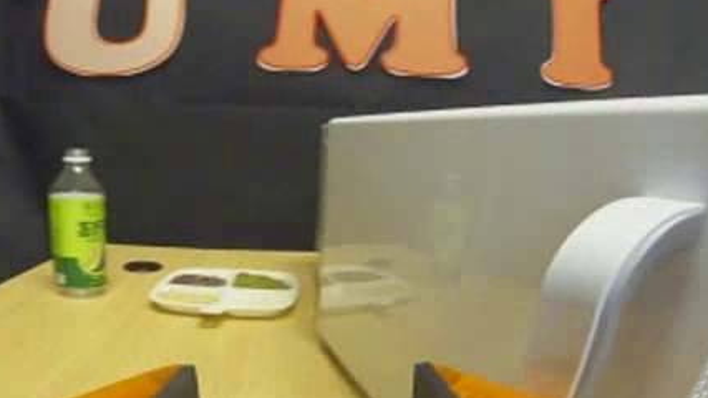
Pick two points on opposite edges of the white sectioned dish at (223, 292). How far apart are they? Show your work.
Real size ≈ 17.4 cm
Edge pixels: (150, 290), (299, 295)
Apparent size = √((299 - 150)² + (295 - 290)²) = 149 px
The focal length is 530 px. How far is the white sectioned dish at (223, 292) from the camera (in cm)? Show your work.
Distance from the camera = focal length · real size / apparent size = 530 · 17.4 / 149 = 61.9 cm
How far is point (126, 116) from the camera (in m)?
0.89
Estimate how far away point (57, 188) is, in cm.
55.6
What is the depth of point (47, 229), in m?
0.96
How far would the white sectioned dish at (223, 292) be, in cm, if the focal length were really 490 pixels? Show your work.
Distance from the camera = focal length · real size / apparent size = 490 · 17.4 / 149 = 57.2 cm
